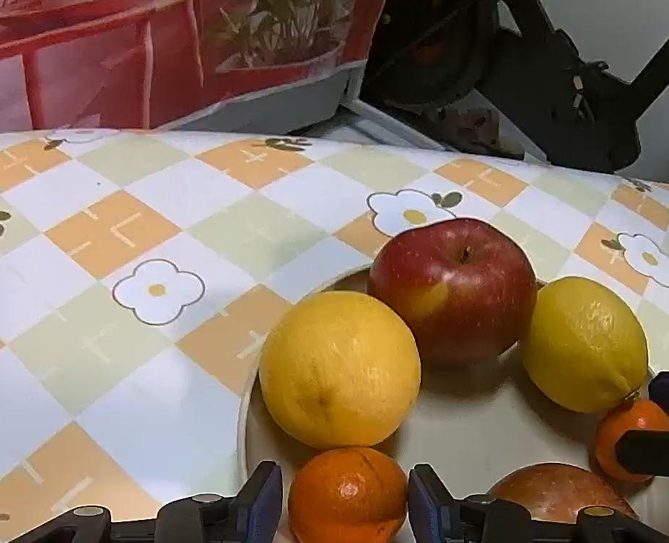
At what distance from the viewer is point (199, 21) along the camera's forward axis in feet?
2.614

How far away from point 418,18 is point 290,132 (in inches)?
16.08

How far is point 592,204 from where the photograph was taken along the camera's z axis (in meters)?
0.382

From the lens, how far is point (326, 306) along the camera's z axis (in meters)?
0.180

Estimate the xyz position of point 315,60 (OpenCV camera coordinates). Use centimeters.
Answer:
(-4.0, -44.7, 108.3)

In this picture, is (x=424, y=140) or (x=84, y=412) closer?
(x=84, y=412)

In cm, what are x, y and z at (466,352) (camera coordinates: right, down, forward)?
(5.2, 3.1, 20.7)

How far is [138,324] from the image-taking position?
0.230m

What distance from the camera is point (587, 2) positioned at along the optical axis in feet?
3.728

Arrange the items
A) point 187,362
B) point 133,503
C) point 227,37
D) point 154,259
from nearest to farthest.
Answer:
point 133,503
point 187,362
point 154,259
point 227,37

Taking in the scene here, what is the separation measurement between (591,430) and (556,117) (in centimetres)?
105.5

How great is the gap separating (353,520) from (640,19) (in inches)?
54.27

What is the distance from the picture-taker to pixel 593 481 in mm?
142

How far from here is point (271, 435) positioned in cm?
17.8

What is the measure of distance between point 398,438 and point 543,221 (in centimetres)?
20.8

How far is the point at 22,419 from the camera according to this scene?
18.6cm

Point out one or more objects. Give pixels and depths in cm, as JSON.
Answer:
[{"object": "exercise bike", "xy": [569, 69], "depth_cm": 90.8}, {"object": "lemon", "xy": [584, 345], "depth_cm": 19.6}, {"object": "plate", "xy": [496, 430], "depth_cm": 21.6}, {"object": "table", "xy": [64, 329], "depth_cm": 22.0}, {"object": "round yellow citrus", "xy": [338, 380], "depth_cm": 16.2}]

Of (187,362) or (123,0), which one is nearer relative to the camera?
(187,362)
